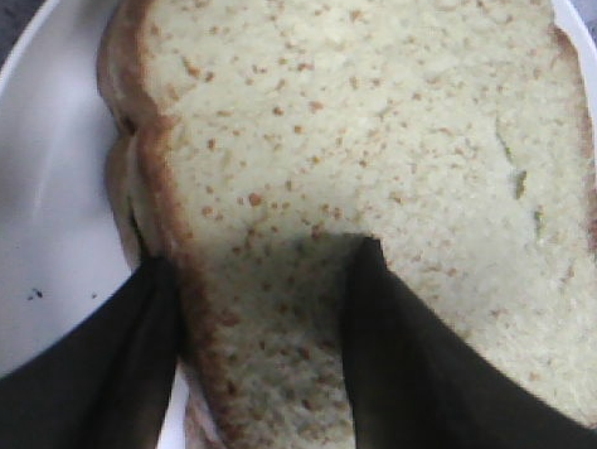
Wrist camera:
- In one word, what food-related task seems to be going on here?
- Sandwich-making
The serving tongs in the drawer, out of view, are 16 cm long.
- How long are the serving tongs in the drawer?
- 16 cm
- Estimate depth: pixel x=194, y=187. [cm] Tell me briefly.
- About 11.0 centimeters from the camera.
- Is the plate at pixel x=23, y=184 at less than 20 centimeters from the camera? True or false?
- True
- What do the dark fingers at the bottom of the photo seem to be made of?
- They seem to be made of dark rubber or plastic.
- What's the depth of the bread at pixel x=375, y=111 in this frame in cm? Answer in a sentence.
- The camera is 12.4 centimeters from the bread at pixel x=375, y=111.
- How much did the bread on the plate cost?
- Can't tell from the photo.
